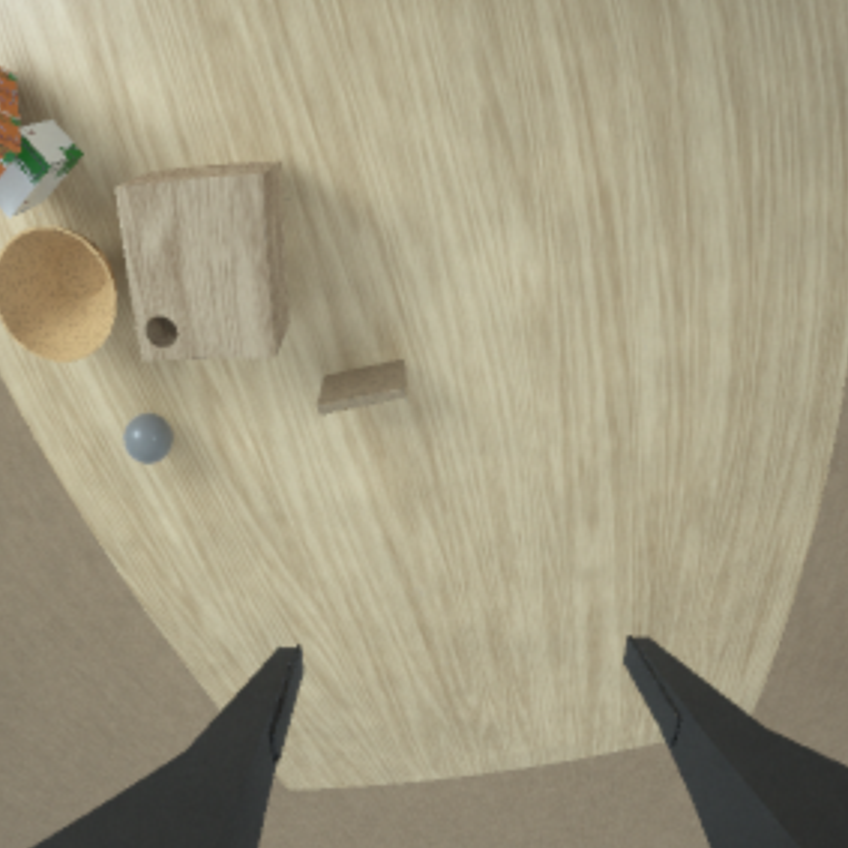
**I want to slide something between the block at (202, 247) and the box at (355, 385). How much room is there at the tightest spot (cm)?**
4.6

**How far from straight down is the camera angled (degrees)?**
32

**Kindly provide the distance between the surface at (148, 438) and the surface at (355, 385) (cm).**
16.0

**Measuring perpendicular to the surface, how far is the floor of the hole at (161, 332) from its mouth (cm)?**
2.3

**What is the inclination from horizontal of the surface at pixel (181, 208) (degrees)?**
0

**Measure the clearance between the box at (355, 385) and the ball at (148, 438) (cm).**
12.4

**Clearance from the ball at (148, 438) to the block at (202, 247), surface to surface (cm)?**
6.8

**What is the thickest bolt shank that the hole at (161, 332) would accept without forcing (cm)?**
2.2

